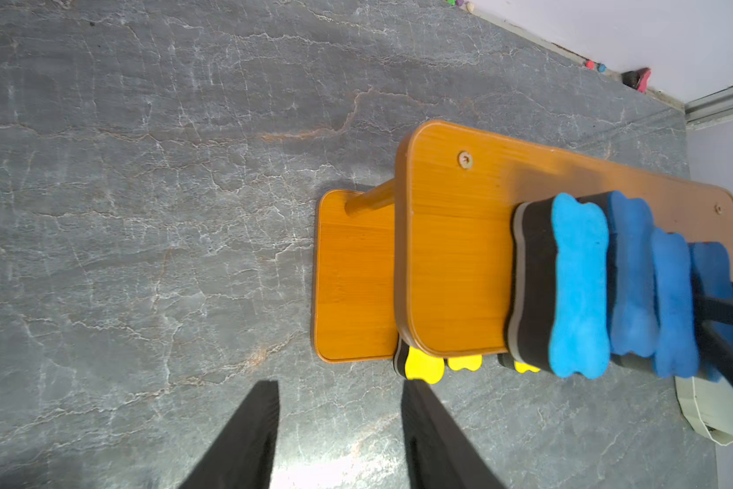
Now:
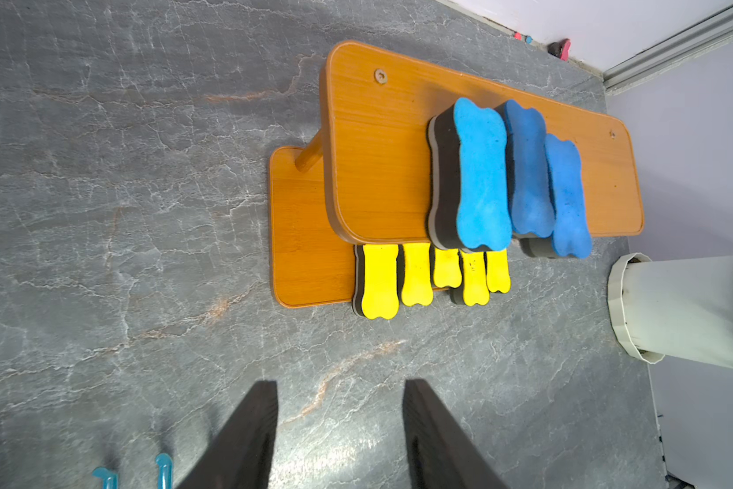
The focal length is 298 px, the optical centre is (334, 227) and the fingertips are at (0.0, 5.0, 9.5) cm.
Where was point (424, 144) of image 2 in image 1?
[507, 236]
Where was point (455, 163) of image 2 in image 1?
[550, 273]
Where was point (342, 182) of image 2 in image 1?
[417, 287]
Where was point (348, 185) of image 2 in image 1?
[423, 290]
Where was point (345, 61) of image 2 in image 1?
[428, 144]
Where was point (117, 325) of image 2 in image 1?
[160, 369]
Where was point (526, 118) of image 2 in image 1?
[631, 212]
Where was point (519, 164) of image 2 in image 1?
[622, 270]
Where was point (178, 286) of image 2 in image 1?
[220, 332]
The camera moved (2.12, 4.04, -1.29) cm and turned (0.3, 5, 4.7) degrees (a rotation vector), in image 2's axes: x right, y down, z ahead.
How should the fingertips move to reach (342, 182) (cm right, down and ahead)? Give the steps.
Same point in image 1: (417, 287)
Lens distortion: small
Without the rotation = (417, 287) rotated by (-0.3, -5, -4.7) degrees = (394, 282)
Disparity in y = 282 - 182 = 100 px
Pixels from centre = 282 - 227 = 55 px
Depth = (focal length * move down - pixels from centre * move ahead) / disparity = (298 * 4.04 - 55 * (-1.29)) / 100 = (1203.92 - (-70.95)) / 100 = 1274.87 / 100 = 12.7 cm
Right of the camera = (x - centre x) * depth / focal length = (342 - 334) * 12.7 / 298 = 0.3 cm
Down from the camera = (y - centre y) * depth / focal length = (182 - 227) * 12.7 / 298 = -1.9 cm
From the fingertips = (right, down, depth) - fingertips = (0.3, -1.9, 12.7) - (0.0, 5.0, 9.5) = (0.3, -6.9, 3.2) cm
Between the fingers? no
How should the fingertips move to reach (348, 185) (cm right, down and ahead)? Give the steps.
Same point in image 1: (423, 290)
Lens distortion: small
Without the rotation = (423, 290) rotated by (-0.3, -5, -4.7) degrees = (400, 284)
Disparity in y = 284 - 185 = 99 px
Pixels from centre = 284 - 227 = 57 px
Depth = (focal length * move down - pixels from centre * move ahead) / disparity = (298 * 4.04 - 57 * (-1.29)) / 99 = (1203.92 - (-73.53)) / 99 = 1277.45 / 99 = 12.9 cm
Right of the camera = (x - centre x) * depth / focal length = (348 - 334) * 12.9 / 298 = 0.6 cm
Down from the camera = (y - centre y) * depth / focal length = (185 - 227) * 12.9 / 298 = -1.8 cm
From the fingertips = (right, down, depth) - fingertips = (0.6, -1.8, 12.9) - (0.0, 5.0, 9.5) = (0.6, -6.8, 3.4) cm
Between the fingers? no
